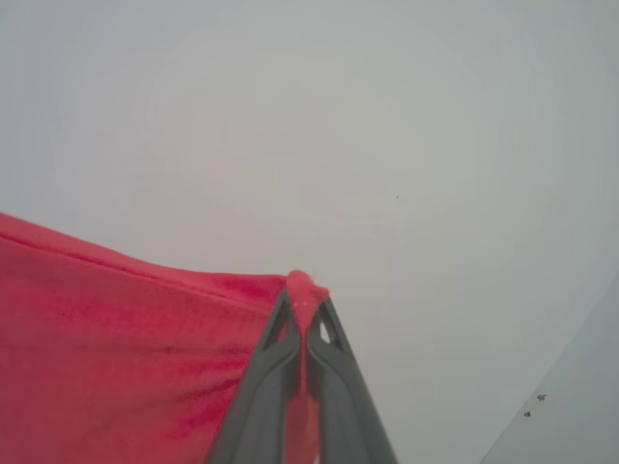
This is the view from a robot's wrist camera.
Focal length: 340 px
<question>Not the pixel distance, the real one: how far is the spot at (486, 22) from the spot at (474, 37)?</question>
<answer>0.8 inches</answer>
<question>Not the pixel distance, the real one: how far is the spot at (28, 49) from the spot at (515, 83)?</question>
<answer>19.1 inches</answer>
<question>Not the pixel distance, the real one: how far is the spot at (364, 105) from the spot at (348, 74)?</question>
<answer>1.4 inches</answer>
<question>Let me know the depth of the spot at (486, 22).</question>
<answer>13.2 inches</answer>
